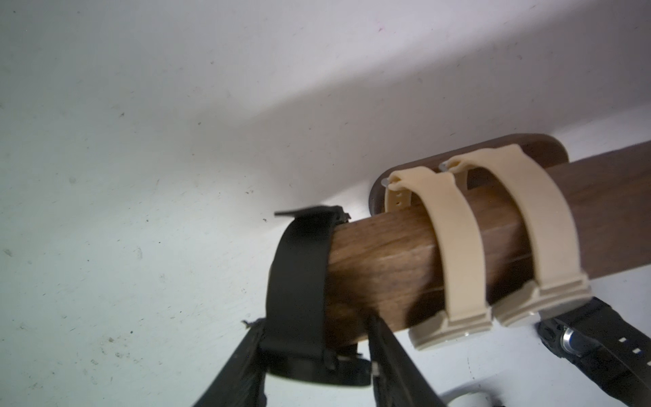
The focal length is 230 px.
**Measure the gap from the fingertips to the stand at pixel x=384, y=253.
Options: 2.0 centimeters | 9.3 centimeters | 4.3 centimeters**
4.3 centimeters

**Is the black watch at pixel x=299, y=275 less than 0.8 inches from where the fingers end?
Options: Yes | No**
No

